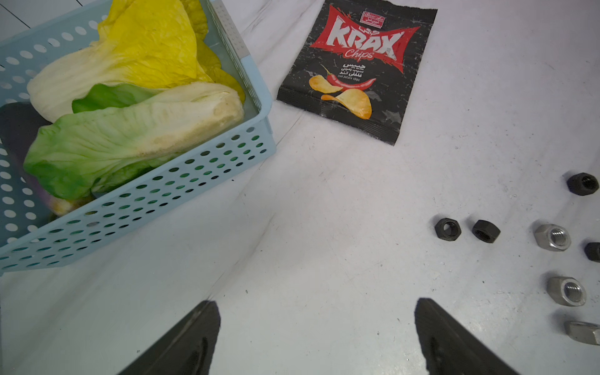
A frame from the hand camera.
Suppose the lens faces north horizontally: is the on-edge black nut located at (448, 231) more to the west or east of the image centre?
East.
If a perception system reported the on-edge black nut located at (448, 231)'s side relative to the gripper in the camera view with left and right swapped by a bug, which side would it report, right or left?
Left.
